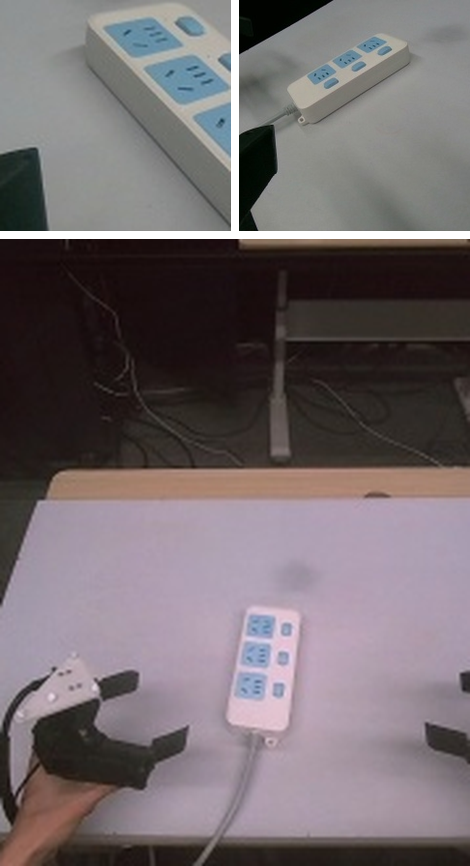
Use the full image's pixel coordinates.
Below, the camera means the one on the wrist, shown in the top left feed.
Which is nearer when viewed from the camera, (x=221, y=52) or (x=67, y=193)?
(x=67, y=193)

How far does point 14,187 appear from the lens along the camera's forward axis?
0.266 feet

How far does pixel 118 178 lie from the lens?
22.6 cm

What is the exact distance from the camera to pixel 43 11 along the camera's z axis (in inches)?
13.22

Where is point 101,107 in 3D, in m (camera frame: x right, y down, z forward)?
(-0.006, -0.004, 0.264)

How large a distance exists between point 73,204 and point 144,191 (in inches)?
1.27

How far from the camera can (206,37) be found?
277 mm

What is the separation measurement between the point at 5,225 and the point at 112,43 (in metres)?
0.19

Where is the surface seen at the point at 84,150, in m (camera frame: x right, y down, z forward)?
(-0.014, 0.018, 0.239)

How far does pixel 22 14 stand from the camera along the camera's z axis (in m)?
0.33

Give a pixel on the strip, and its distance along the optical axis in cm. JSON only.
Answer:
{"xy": [221, 118], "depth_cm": 21.8}

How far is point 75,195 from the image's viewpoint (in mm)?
217

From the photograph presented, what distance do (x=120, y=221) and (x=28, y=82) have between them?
4.22 inches

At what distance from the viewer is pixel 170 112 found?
0.22 m

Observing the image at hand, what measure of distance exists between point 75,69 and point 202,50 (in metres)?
0.08

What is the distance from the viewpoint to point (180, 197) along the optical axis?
218 millimetres

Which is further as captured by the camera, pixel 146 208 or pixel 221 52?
pixel 221 52
